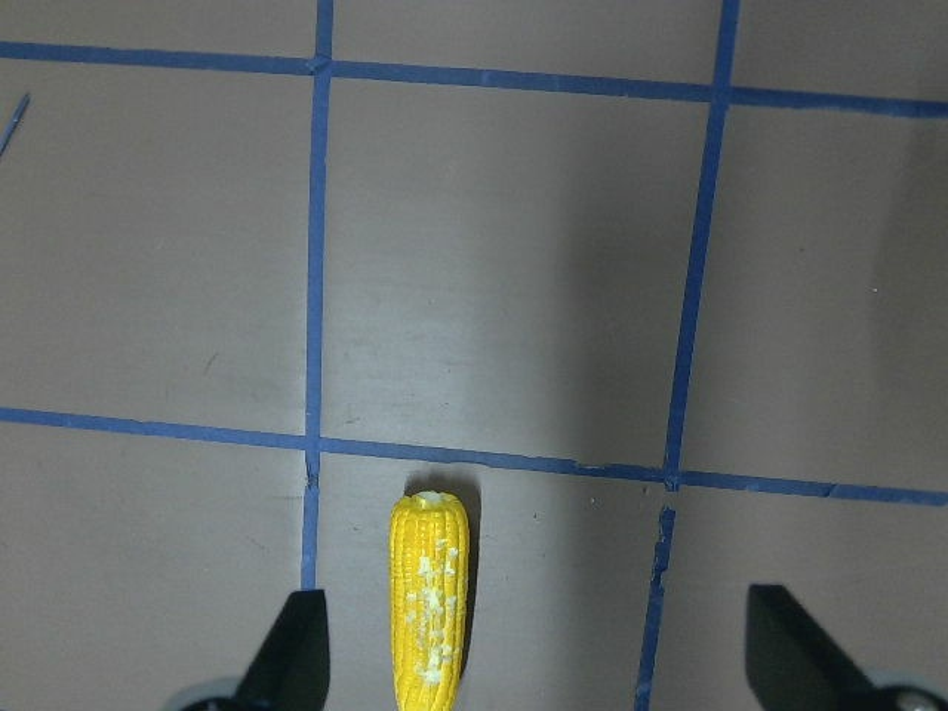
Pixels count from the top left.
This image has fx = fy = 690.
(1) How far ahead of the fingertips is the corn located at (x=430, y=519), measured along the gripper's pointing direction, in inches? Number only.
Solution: 9.8
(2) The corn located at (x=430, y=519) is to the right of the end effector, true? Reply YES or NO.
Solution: NO
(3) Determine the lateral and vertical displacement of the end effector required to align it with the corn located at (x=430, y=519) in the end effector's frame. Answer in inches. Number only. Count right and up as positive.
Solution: [-1.6, -2.6]
